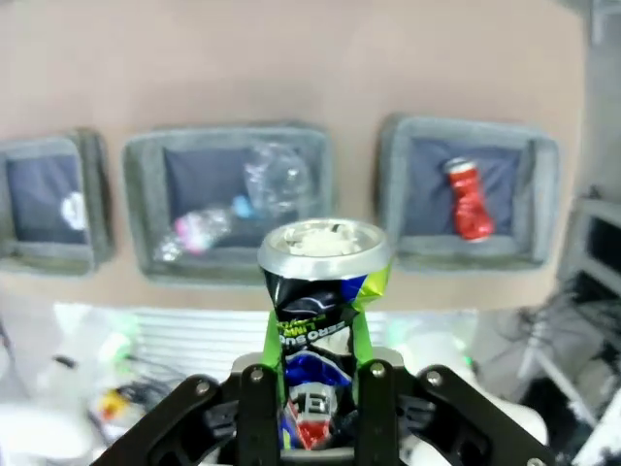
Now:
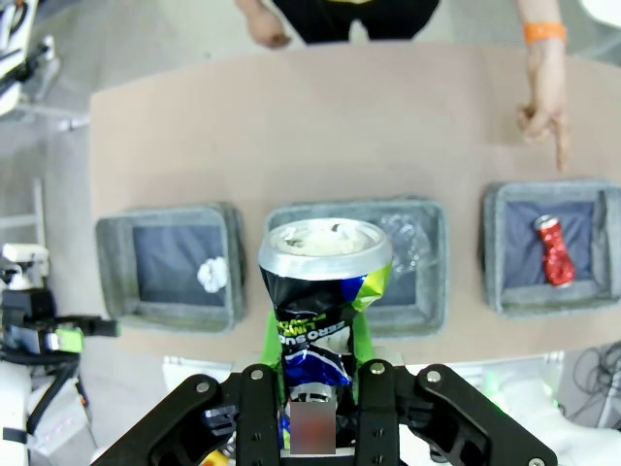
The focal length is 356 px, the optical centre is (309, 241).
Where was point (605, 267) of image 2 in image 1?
[529, 226]
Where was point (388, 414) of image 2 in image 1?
on the gripper
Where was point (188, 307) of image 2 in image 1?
[59, 246]
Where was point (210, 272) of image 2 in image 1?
[73, 207]
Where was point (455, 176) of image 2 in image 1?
[350, 102]
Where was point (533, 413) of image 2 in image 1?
hidden
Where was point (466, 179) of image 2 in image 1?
[363, 106]
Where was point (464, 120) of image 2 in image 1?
[368, 39]
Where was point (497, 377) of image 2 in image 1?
[401, 325]
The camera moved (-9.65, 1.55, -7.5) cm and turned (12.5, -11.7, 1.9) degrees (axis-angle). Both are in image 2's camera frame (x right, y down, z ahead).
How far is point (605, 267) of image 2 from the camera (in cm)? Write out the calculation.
In image 1: (529, 226)
Lens distortion: too large to triangulate
Depth by eye: about 50.4 cm
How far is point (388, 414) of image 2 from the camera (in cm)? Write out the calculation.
In image 1: it moves with the camera, so can't triangulate
Depth by eye: about 8.4 cm
